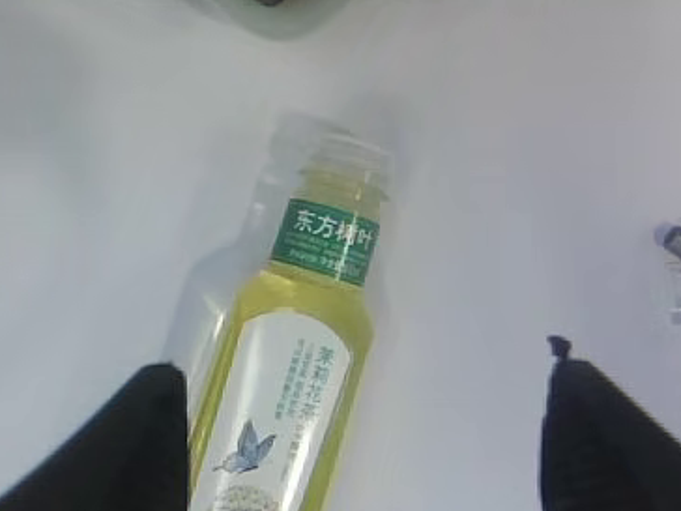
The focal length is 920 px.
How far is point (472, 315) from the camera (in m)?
0.420
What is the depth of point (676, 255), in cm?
43.1
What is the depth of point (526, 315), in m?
0.423
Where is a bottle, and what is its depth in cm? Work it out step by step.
Location: (277, 399)
Endpoints: (210, 373), (348, 414)
Span in pixels = √((348 − 210)² + (414 − 373)²) = 144 px
True span ≈ 5.6 cm
Distance from the camera = focal length × true span ÷ span in pixels = 920 × 5.6 ÷ 144 = 35.8 cm
